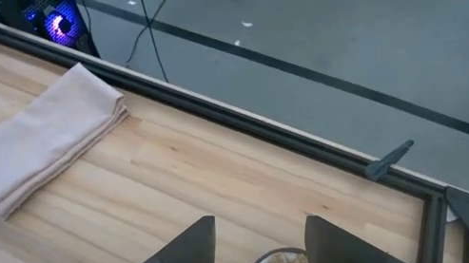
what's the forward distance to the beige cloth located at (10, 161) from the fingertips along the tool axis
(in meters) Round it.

Still 0.28 m.

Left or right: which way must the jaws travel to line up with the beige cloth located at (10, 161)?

Left, I think.

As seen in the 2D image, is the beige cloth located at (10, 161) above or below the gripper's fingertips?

The beige cloth located at (10, 161) appears above the gripper's fingertips in the 2D image.

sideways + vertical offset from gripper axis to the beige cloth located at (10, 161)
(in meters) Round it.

Shift 0.31 m to the left and 0.07 m down.

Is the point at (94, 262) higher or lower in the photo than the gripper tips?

In the photo, the point at (94, 262) appears lower than the gripper tips.

